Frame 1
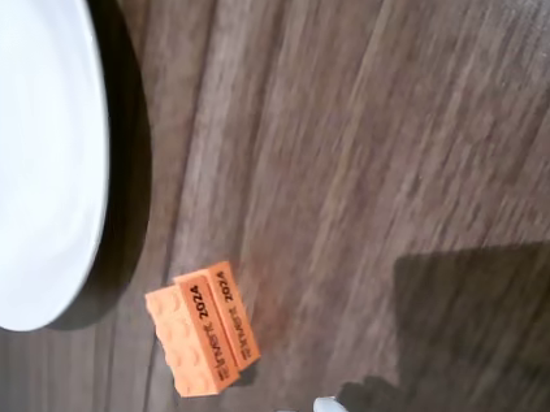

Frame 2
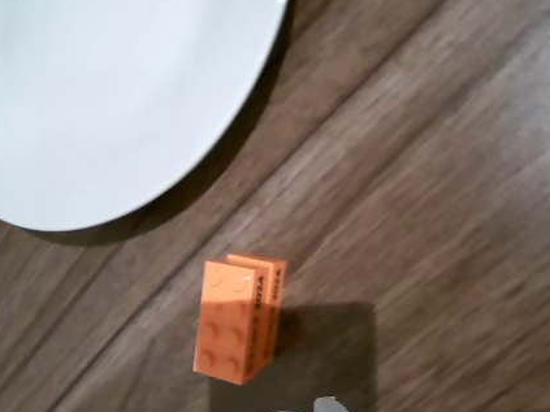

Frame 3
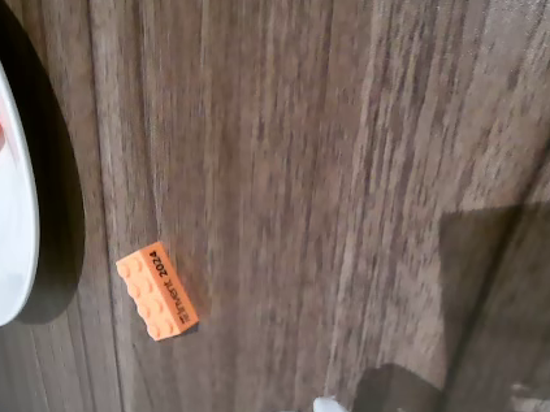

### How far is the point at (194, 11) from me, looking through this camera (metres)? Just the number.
0.137

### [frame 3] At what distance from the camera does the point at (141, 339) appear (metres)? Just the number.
0.199

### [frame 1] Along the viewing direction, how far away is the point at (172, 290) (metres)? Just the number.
0.134

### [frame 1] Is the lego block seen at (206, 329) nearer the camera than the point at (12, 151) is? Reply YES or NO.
YES.

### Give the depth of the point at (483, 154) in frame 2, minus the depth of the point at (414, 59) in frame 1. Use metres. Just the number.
0.023

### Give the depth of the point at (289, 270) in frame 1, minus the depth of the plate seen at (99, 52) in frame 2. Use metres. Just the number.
-0.055

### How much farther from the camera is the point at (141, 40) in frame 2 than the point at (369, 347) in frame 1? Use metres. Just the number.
0.059

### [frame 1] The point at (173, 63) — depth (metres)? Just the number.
0.155

